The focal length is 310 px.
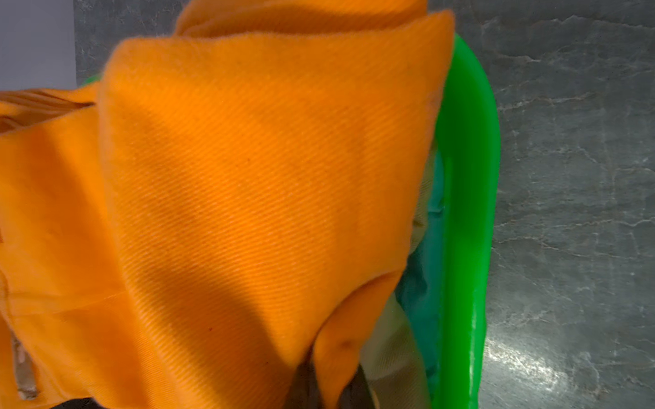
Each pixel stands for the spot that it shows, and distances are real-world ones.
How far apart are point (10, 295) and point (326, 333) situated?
9.02 inches

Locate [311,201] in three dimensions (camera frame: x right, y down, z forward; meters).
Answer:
(-0.004, -0.001, 0.074)

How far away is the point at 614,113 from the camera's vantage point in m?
0.181

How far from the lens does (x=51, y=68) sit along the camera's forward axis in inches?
18.40

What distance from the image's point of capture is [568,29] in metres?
0.187

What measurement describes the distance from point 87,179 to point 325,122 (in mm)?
183

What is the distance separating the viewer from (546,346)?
0.207m

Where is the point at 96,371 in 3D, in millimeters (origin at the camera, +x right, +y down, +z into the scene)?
(-147, 99, 188)

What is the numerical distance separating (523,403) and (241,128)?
26.2 cm

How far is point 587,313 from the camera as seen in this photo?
0.195 metres

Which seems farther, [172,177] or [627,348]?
[627,348]

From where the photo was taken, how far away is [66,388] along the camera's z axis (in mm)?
197

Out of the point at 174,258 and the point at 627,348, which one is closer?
the point at 174,258

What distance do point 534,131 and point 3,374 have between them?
398 mm

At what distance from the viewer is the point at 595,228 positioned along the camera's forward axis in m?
0.190

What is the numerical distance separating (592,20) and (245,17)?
0.210 meters

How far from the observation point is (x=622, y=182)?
0.182 m

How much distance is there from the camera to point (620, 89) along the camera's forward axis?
0.179m

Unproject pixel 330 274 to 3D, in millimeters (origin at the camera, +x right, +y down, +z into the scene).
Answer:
(1, 17, 79)

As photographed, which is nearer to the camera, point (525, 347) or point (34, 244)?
point (34, 244)

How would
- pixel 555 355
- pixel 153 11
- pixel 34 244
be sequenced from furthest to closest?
pixel 153 11
pixel 555 355
pixel 34 244

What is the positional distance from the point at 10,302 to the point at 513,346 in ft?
1.104

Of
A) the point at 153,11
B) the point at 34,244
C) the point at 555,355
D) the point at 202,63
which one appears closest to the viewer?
the point at 202,63
